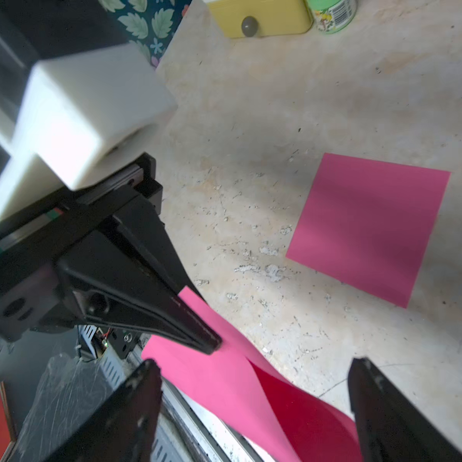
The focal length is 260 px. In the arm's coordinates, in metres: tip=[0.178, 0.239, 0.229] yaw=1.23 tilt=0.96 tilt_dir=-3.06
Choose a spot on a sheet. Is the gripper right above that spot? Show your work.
Sheet: pixel (227, 384)
Where the gripper would land: (355, 349)
Offset right in the image ~ -0.027 m
Offset up in the image ~ -0.008 m
Image right, in the arm's axes = (cos(yaw), sin(yaw)) = (cos(1.23), sin(1.23)) = (0.334, 0.942)
Image up, in the arm's axes = (-sin(yaw), cos(yaw)) = (-0.942, 0.334)
Move = offset right * image right + offset up * image up = -0.027 * (0.334, 0.942) + (-0.008) * (-0.942, 0.334) = (-0.001, -0.028) m
New position = tip + move = (0.178, 0.239) + (-0.001, -0.028) = (0.177, 0.211) m
Length of the move = sqrt((-0.001)**2 + (-0.028)**2) = 0.028 m
Lined up (within 0.02 m)? 0.028 >= 0.02, so no
